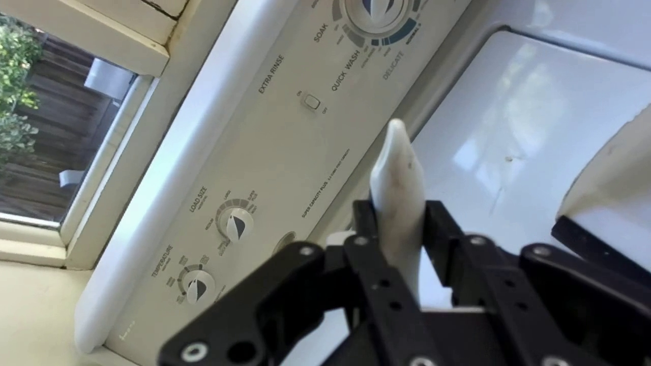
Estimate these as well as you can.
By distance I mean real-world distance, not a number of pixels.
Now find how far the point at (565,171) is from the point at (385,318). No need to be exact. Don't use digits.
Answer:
twenty-eight centimetres
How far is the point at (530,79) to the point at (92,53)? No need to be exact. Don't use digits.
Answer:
fifty-four centimetres
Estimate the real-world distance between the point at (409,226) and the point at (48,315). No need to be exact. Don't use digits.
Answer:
sixty-three centimetres
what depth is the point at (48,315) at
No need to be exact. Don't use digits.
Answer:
fifty-six centimetres
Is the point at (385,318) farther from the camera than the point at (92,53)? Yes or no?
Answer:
no
